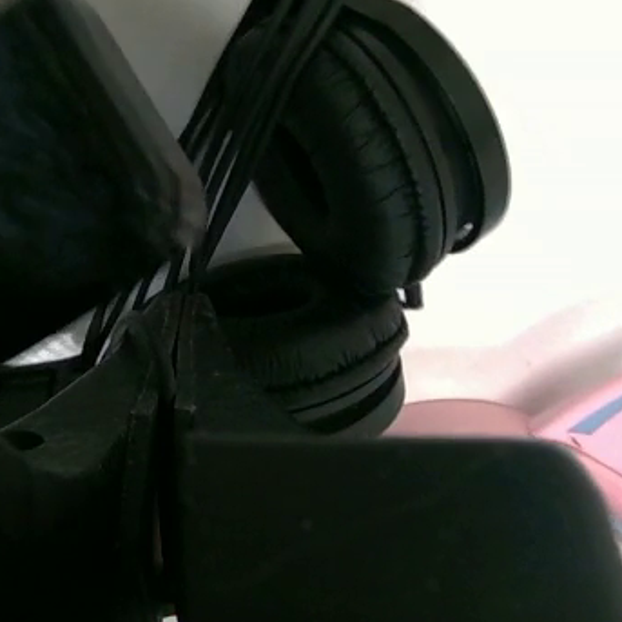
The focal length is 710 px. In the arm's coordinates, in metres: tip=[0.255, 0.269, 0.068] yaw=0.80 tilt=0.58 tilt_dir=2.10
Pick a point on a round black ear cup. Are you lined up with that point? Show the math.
Round black ear cup: pixel (321, 343)
Going straight down, the gripper lands at: (157, 227)
Offset right in the image ~ 0.030 m
Offset up in the image ~ -0.009 m
Image right, in the arm's axes = (cos(yaw), sin(yaw)) = (cos(0.80), sin(0.80)) = (0.697, 0.717)
Image up, in the arm's axes = (-sin(yaw), cos(yaw)) = (-0.717, 0.697)
Move = offset right * image right + offset up * image up = 0.030 * (0.697, 0.717) + (-0.009) * (-0.717, 0.697) = (0.027, 0.015) m
Target = tip + move = (0.255, 0.269) + (0.027, 0.015) = (0.282, 0.284) m
Length of the move = sqrt(0.027**2 + 0.015**2) = 0.031 m
Lined up (within 0.02 m)? 0.031 >= 0.02, so no
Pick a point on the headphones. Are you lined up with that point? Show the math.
Headphones: pixel (381, 171)
Going straight down, the gripper lands at: (157, 227)
Offset right in the image ~ 0.042 m
Offset up in the image ~ 0.028 m
Image right, in the arm's axes = (cos(yaw), sin(yaw)) = (cos(0.80), sin(0.80)) = (0.697, 0.717)
Image up, in the arm's axes = (-sin(yaw), cos(yaw)) = (-0.717, 0.697)
Move = offset right * image right + offset up * image up = 0.042 * (0.697, 0.717) + 0.028 * (-0.717, 0.697) = (0.009, 0.050) m
Target = tip + move = (0.255, 0.269) + (0.009, 0.050) = (0.264, 0.319) m
Length of the move = sqrt(0.009**2 + 0.050**2) = 0.051 m
Lined up (within 0.02 m)? 0.051 >= 0.02, so no
